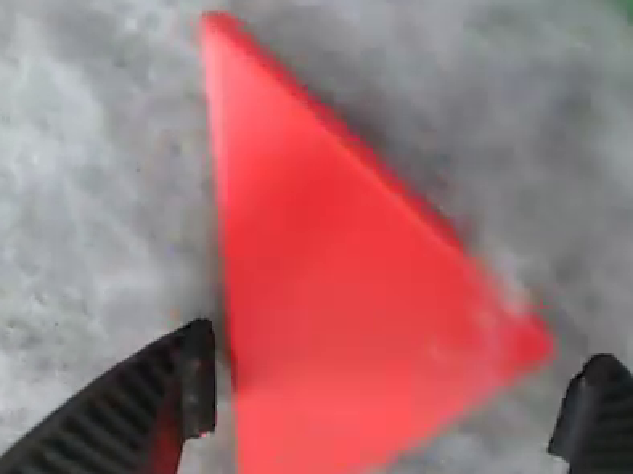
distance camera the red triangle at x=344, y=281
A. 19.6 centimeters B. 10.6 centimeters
B

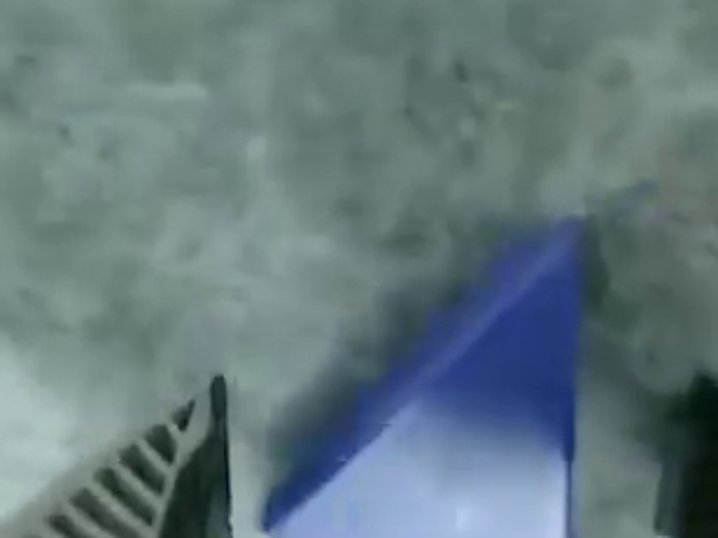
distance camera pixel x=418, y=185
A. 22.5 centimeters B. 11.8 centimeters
B

